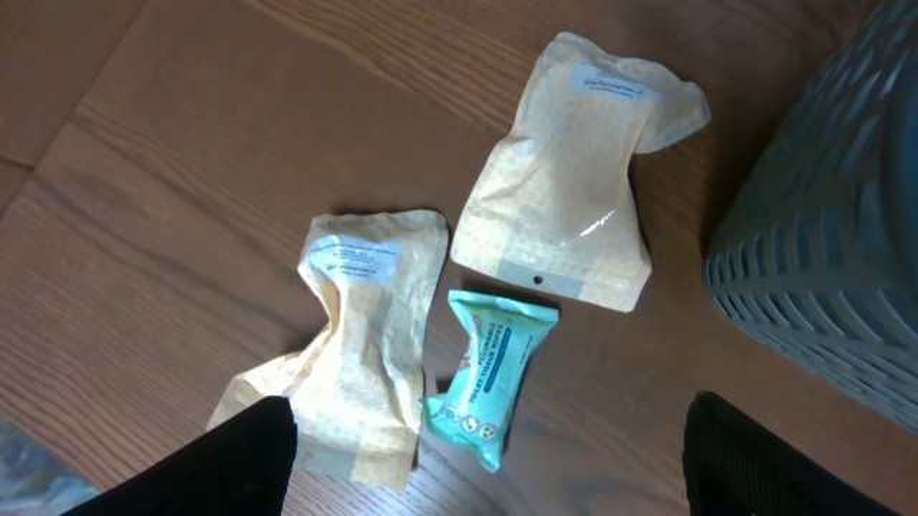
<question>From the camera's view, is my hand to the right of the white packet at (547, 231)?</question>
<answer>No</answer>
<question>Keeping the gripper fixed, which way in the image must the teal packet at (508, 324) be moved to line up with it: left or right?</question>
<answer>Left</answer>
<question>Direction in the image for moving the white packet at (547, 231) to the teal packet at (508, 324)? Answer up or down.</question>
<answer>Down</answer>
